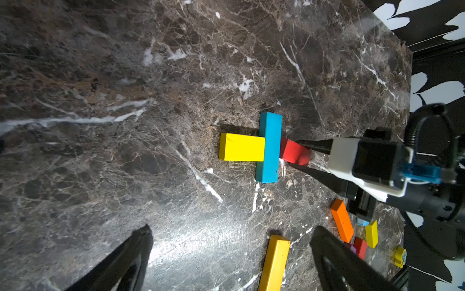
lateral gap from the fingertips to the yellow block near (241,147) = 1.6 cm to the right
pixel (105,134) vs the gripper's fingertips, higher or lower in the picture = higher
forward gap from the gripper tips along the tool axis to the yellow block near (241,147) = 11.1 cm
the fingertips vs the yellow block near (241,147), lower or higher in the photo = lower
